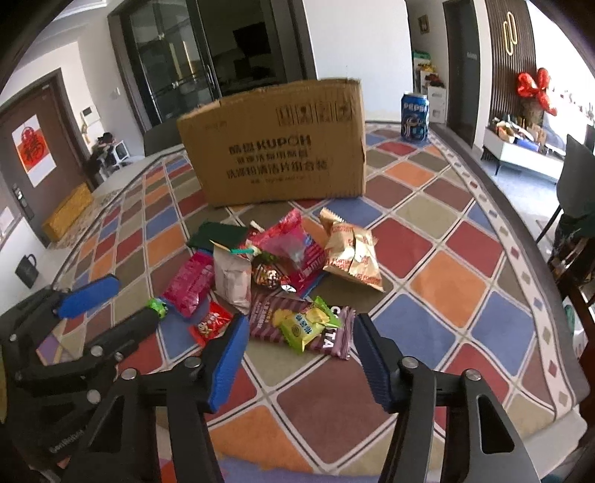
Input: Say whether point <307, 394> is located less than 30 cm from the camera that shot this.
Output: yes
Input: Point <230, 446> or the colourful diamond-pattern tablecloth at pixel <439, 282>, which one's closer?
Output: point <230, 446>
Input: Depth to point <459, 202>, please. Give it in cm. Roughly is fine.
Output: 26 cm
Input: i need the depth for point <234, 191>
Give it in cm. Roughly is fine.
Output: 31 cm
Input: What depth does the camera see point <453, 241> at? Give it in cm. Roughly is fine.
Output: 22 cm
